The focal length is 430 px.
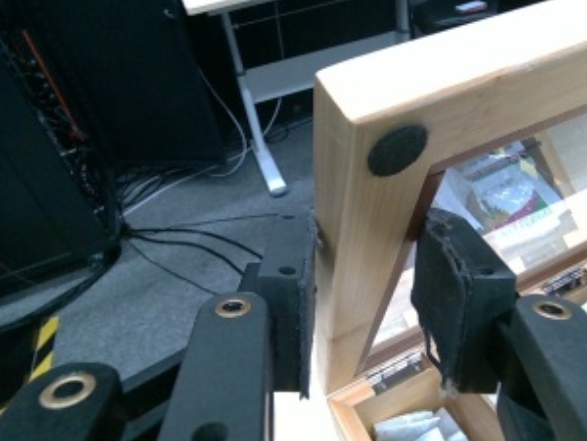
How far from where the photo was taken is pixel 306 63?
1.85 meters

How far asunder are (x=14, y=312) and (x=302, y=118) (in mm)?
1497

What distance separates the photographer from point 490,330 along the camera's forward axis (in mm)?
75

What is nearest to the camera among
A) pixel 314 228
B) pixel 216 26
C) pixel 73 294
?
pixel 314 228

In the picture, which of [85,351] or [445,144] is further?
[85,351]

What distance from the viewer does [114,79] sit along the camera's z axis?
5.565 ft

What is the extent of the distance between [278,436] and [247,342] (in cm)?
28.8

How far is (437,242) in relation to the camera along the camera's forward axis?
0.09m

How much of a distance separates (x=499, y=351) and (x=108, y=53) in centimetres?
182.7

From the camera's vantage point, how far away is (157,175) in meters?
2.04

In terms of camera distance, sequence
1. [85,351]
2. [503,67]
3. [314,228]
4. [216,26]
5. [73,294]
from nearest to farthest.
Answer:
[503,67] → [314,228] → [85,351] → [73,294] → [216,26]

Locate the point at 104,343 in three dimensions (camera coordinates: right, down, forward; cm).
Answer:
(-54.0, 35.5, 126.9)

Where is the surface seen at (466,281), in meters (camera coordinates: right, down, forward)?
(0.031, 0.011, 0.075)

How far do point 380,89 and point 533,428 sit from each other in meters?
0.06

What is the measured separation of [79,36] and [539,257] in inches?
70.08

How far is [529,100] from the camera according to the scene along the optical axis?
0.08 meters

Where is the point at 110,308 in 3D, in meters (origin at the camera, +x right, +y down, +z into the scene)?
(-0.569, 0.276, 1.381)

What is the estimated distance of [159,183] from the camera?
196.7 cm

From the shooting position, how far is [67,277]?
1530 mm

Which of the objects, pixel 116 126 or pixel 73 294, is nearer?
pixel 73 294

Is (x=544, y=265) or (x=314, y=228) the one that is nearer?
(x=314, y=228)

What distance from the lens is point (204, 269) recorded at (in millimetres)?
1448

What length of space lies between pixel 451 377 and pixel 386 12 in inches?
80.66
